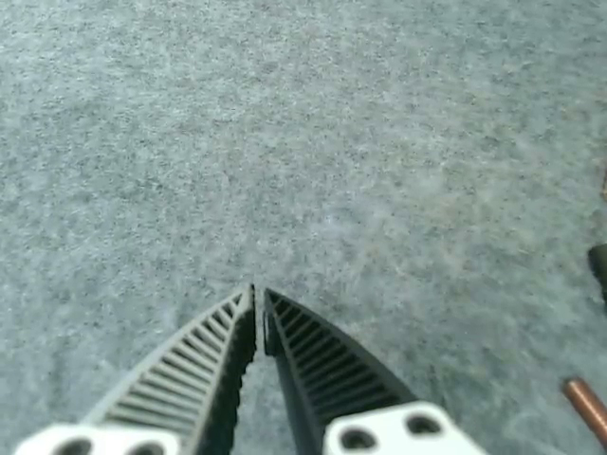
Need depth of the point at (6, 144) from the camera. Measure in cm.

Approx. 20.6 cm

Need depth of the point at (383, 236) from the camera. Measure in cm.

Approx. 19.0 cm

Need depth of the point at (200, 43) from the camera. Measure in cm.

Approx. 23.6 cm

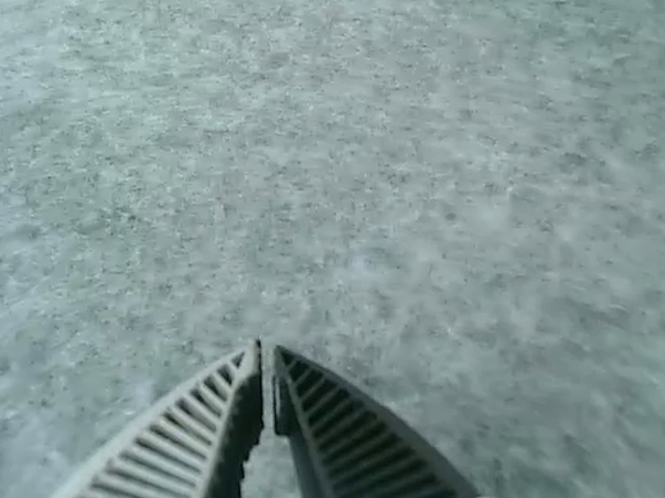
Need depth of the point at (0, 467) from the camera. Measure in cm.

Approx. 16.1 cm

Need depth of the point at (530, 443) from the camera. Measure in cm.

Approx. 16.9 cm

Need depth of the point at (390, 202) from the camera. Measure in cm.

Approx. 20.5 cm

